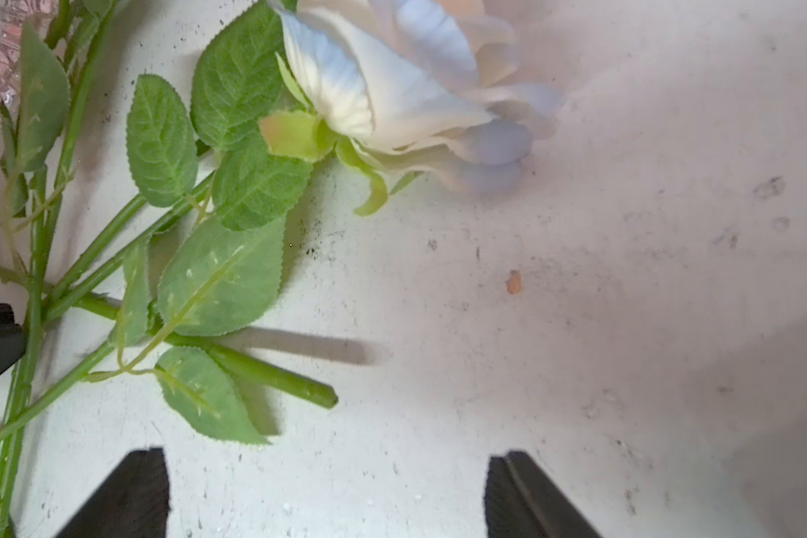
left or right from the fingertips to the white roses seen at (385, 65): right
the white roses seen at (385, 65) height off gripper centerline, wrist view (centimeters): up by 6.2
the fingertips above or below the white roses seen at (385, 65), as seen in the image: below
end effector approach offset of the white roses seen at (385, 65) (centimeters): 5.5
